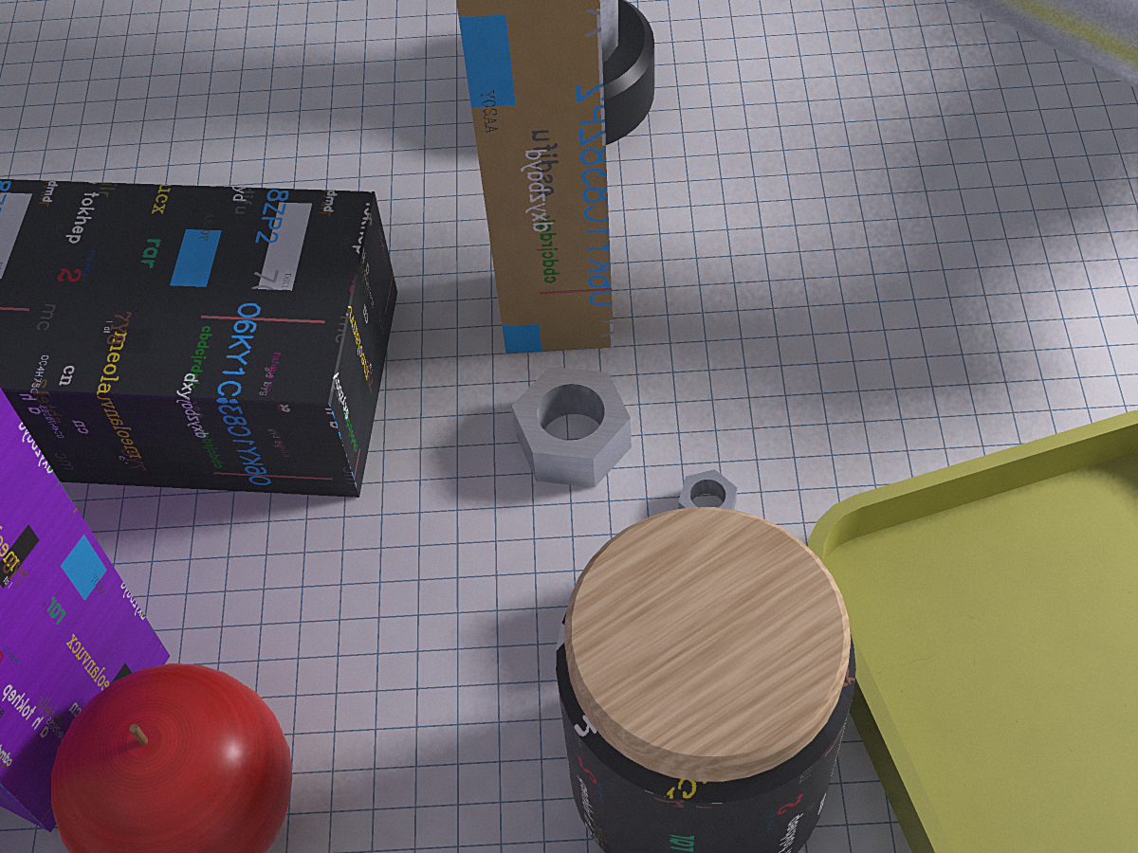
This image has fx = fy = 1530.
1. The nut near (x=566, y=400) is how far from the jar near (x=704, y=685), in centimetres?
~19 cm
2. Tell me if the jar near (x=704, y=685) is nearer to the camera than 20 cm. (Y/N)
N
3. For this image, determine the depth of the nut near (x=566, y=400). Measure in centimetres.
~58 cm
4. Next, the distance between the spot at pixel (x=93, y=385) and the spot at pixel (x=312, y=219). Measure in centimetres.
~10 cm
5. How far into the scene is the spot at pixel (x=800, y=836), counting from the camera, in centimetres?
~47 cm
